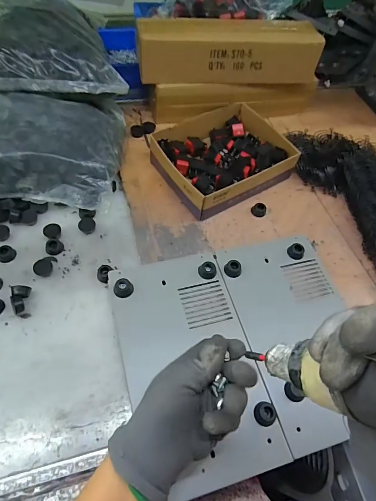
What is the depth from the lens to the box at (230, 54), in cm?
59.6
